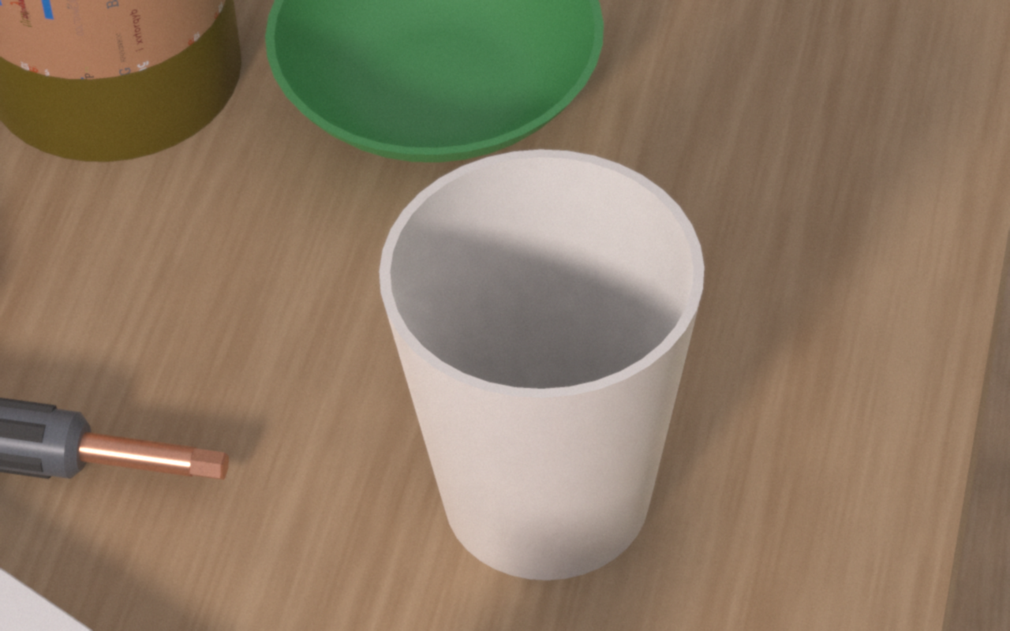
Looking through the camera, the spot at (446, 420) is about 77.7 cm away.
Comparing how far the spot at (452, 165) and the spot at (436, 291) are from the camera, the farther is the spot at (452, 165).
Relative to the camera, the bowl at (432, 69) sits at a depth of 96.7 cm.
